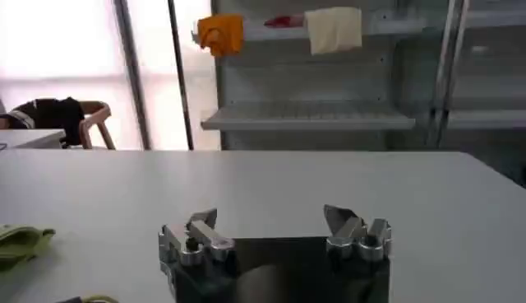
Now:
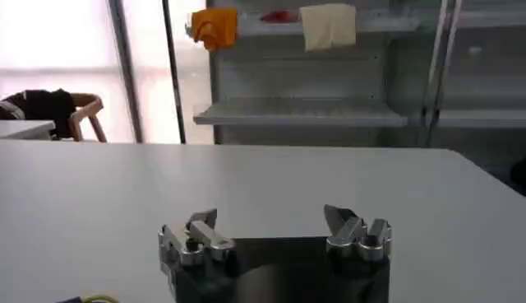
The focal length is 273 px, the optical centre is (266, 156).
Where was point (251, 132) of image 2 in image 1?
[257, 137]
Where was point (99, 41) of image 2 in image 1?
[106, 49]
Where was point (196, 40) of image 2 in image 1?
[202, 47]
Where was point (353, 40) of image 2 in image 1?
[359, 43]
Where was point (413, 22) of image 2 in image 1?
[419, 24]
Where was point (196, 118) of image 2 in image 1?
[202, 124]
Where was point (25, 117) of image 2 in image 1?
[36, 126]
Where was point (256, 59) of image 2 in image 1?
[262, 64]
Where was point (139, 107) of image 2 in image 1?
[146, 113]
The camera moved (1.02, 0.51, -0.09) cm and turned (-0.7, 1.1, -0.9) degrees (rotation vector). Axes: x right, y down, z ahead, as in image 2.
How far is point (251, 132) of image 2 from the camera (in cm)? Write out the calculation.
In image 1: (257, 137)
Lens distortion: small
Corrected for the turn = (257, 137) rotated by (0.7, -1.1, 0.9) degrees = (252, 133)
Shift in x = 252 − 251 = 1 px, too small to triangulate
Estimated depth ≈ 157.2 cm
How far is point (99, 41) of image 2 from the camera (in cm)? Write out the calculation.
In image 1: (106, 49)
Lens distortion: small
Corrected for the turn = (106, 49) rotated by (0.7, -1.1, 0.9) degrees = (100, 41)
Shift in x = 100 − 99 = 1 px, too small to triangulate
Estimated depth ≈ 181.5 cm
